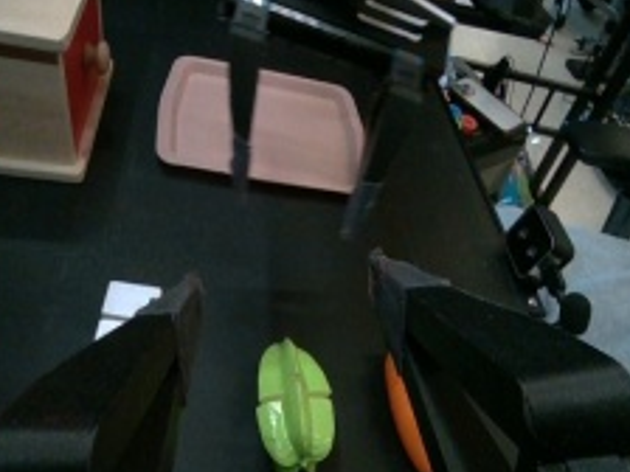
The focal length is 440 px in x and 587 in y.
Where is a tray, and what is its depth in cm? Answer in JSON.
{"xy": [307, 133], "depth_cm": 48.7}
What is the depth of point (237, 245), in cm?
38.4
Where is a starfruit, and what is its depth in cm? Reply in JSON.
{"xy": [293, 411], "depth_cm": 26.8}
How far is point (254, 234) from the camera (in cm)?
39.4
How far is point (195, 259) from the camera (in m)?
0.368
